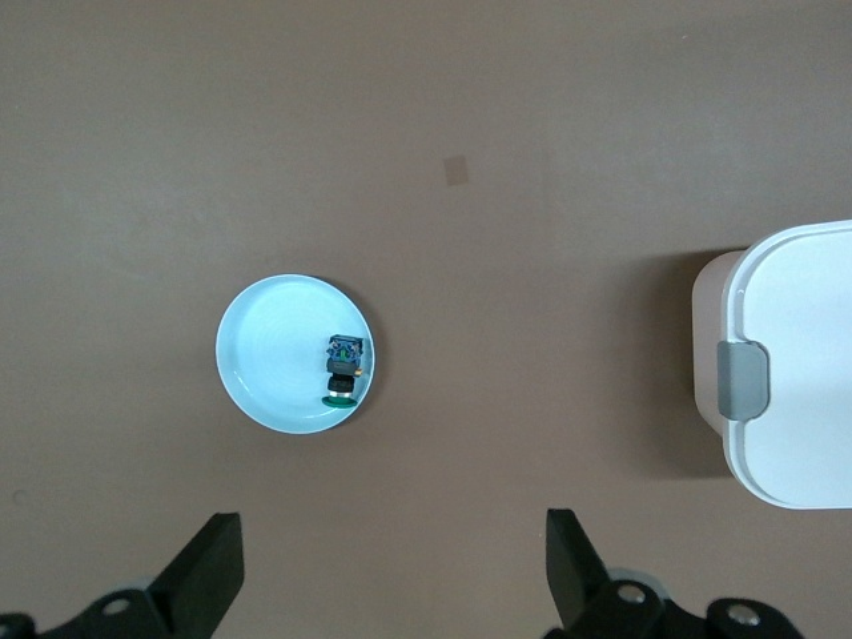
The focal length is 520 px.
**Question:** Set the gripper width for the plate: how wide is it?
**Answer:** 182 mm

